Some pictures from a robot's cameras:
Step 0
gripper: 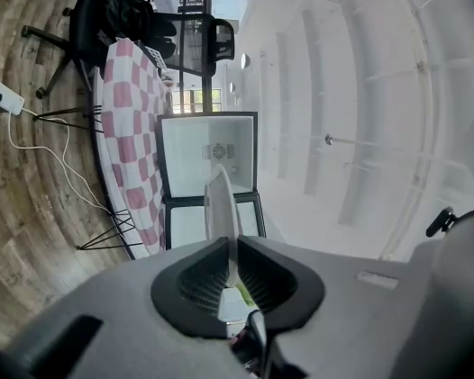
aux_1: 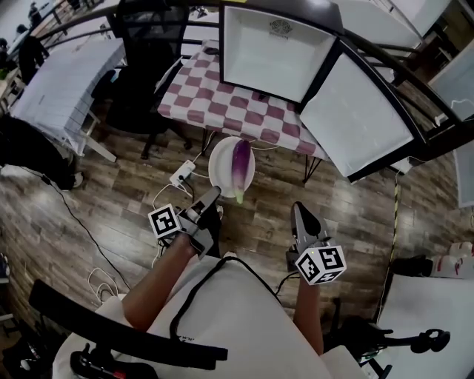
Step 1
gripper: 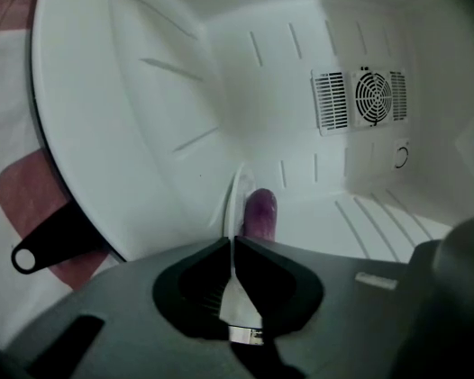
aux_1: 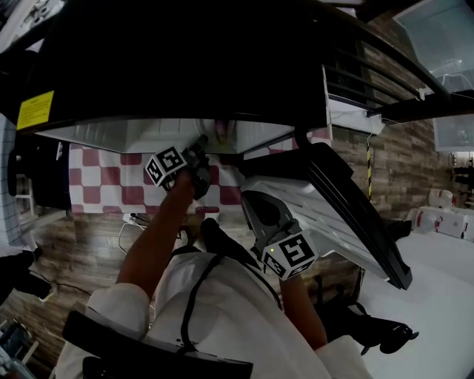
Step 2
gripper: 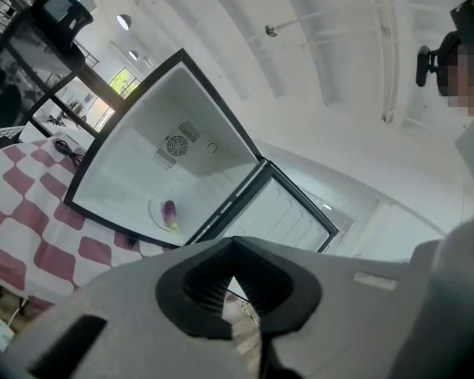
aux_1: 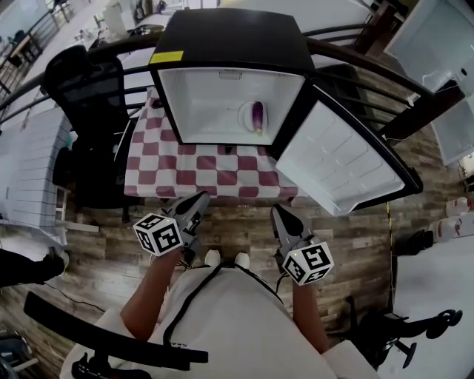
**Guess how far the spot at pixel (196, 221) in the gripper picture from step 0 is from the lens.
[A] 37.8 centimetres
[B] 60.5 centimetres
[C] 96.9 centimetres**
[B]

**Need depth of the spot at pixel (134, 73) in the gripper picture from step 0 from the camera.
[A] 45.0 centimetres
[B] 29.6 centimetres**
[B]

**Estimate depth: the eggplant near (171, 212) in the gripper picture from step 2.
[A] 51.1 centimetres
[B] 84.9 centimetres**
[A]

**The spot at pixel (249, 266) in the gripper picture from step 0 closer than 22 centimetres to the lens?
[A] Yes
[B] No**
[A]

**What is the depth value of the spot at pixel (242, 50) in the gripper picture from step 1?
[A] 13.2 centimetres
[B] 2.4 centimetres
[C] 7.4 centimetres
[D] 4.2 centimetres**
[A]

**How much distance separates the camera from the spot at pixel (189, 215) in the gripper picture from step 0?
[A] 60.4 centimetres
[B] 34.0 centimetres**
[A]

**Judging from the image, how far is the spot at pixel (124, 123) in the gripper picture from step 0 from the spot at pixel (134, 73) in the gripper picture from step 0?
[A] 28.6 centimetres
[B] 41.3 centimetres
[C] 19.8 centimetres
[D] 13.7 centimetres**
[C]

